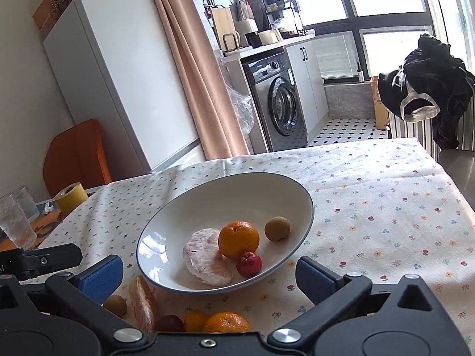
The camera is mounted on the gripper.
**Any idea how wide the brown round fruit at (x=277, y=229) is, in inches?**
1.1

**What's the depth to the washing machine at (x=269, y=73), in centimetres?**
169.1

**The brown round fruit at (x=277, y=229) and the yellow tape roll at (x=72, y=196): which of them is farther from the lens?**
yellow tape roll

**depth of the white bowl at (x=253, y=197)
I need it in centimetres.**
35.5

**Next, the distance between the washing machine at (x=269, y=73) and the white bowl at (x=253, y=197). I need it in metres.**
1.608

